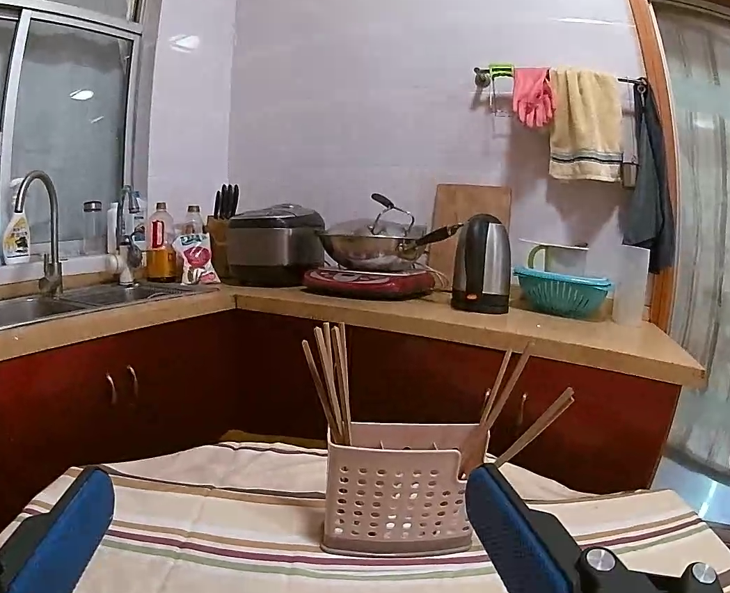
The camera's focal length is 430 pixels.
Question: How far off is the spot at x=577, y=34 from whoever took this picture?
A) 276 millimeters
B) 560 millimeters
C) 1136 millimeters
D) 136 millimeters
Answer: C

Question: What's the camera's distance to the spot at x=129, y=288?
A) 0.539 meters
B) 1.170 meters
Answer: B

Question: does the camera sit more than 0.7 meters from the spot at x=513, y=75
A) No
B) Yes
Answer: B

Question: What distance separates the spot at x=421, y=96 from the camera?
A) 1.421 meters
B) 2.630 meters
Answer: A

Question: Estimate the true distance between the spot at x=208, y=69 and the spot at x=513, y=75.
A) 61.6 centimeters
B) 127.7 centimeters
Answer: B

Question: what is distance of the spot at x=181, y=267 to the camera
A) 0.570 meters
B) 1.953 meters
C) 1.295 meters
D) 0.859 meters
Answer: C

